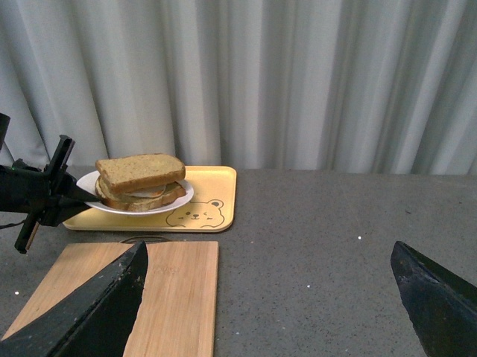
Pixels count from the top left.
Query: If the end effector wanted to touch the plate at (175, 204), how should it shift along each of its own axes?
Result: 119 millimetres left, 221 millimetres down, 348 millimetres forward.
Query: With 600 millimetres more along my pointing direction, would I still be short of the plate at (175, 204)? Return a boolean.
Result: False
